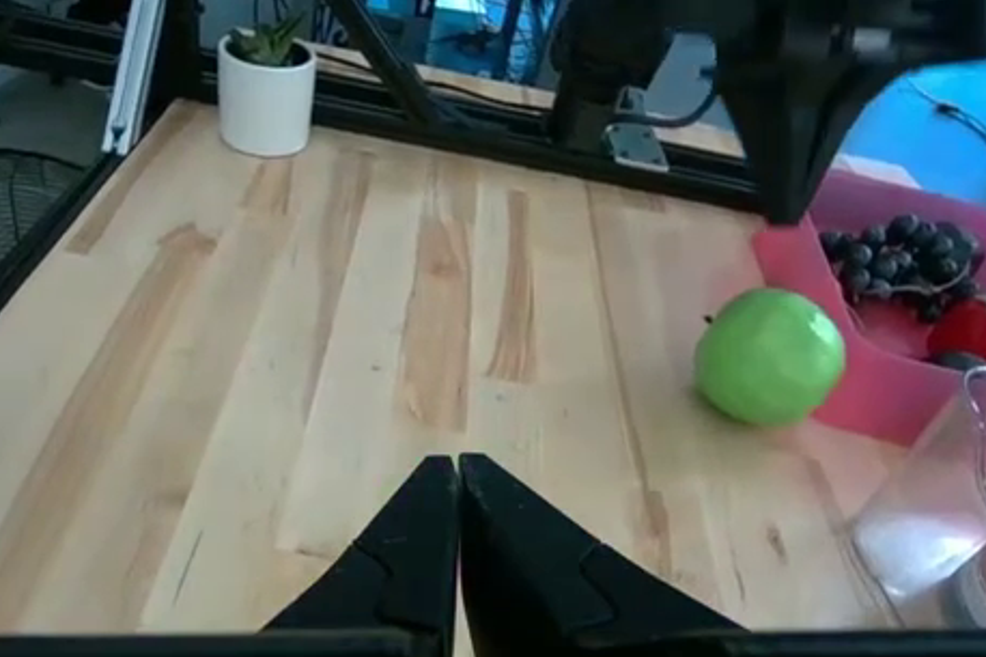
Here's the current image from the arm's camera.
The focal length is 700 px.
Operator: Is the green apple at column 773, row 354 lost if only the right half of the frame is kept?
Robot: No
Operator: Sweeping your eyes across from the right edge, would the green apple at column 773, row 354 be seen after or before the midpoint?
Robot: Before
